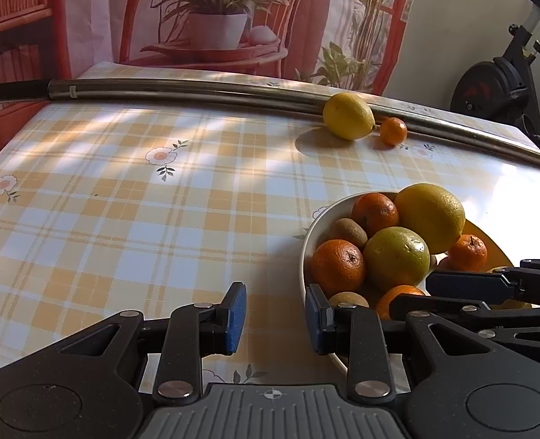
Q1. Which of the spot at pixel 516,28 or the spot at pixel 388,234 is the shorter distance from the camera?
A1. The spot at pixel 388,234.

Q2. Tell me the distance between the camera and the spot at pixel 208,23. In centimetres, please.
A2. Its depth is about 61.2 centimetres.

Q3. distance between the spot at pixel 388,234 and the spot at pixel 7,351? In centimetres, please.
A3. Around 26.6 centimetres.

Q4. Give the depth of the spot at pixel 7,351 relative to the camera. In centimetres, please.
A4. Somewhere near 15.1 centimetres.

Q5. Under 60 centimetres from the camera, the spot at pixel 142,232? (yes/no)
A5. yes

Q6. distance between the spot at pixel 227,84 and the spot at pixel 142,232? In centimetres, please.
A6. roughly 24.4 centimetres

